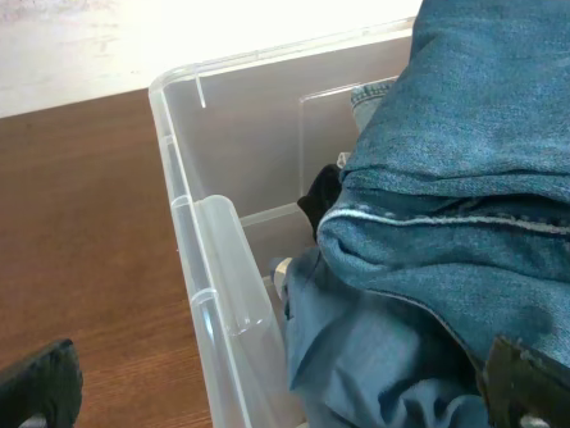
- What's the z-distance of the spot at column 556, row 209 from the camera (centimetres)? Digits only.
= 15.5
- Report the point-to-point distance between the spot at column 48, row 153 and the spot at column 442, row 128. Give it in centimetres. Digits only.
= 45.3
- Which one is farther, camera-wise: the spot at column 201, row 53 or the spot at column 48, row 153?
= spot at column 201, row 53
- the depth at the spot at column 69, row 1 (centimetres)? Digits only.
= 49.9
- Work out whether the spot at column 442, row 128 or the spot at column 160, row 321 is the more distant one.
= spot at column 160, row 321
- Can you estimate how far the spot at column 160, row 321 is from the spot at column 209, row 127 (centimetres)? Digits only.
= 13.9
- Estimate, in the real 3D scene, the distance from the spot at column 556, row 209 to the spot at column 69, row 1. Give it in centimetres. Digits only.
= 56.1
